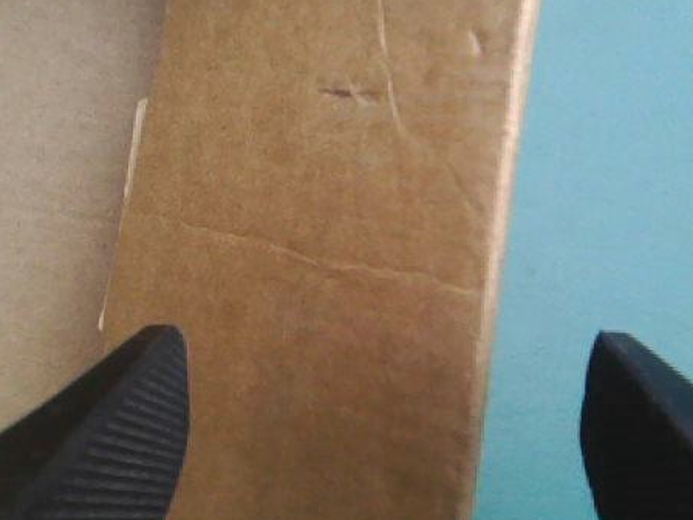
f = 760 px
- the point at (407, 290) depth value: 13 centimeters
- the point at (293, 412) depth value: 15 centimeters
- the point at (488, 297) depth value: 12 centimeters
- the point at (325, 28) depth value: 15 centimeters
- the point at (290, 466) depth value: 15 centimeters
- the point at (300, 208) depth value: 15 centimeters
